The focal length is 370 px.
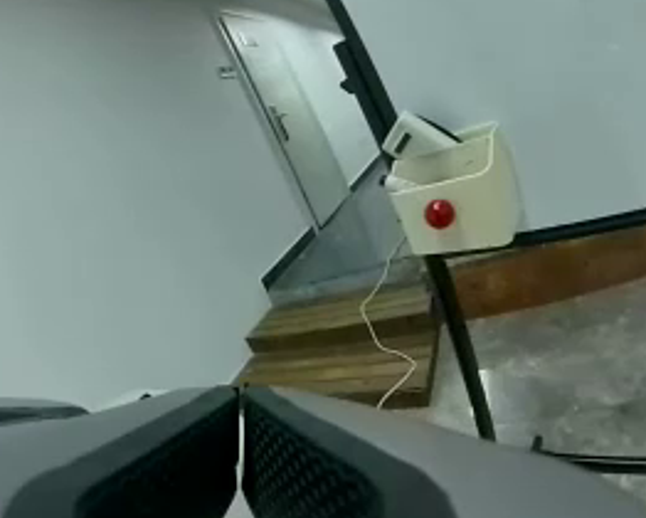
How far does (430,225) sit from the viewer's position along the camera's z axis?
1.277 feet

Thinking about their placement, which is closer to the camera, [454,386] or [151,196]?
[454,386]

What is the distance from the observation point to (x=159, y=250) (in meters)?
1.62

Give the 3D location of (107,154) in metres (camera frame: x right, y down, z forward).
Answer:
(-0.970, -0.464, 1.456)

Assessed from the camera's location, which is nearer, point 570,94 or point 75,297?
point 570,94

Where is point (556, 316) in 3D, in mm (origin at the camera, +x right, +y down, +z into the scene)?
(945, 249, 1468)

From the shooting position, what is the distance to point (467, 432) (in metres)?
1.20

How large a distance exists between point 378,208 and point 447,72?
2.48m

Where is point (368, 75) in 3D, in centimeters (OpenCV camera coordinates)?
(6.4, -22.8, 44.1)

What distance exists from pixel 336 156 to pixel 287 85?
0.85 m

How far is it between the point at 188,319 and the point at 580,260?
1.71 meters

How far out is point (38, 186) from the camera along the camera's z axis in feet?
3.76

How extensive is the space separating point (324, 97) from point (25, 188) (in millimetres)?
3208

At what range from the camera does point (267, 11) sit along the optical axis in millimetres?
3246

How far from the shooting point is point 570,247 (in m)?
1.42

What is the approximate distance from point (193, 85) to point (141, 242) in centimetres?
116.4

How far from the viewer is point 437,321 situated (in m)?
1.67

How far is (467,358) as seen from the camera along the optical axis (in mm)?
605

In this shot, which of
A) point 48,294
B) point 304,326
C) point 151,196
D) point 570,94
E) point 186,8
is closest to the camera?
point 570,94

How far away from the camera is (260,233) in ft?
7.63

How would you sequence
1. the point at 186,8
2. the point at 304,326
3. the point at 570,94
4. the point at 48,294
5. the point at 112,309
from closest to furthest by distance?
the point at 570,94 → the point at 48,294 → the point at 112,309 → the point at 304,326 → the point at 186,8

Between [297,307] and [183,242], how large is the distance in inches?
29.08

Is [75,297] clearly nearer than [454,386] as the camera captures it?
Yes
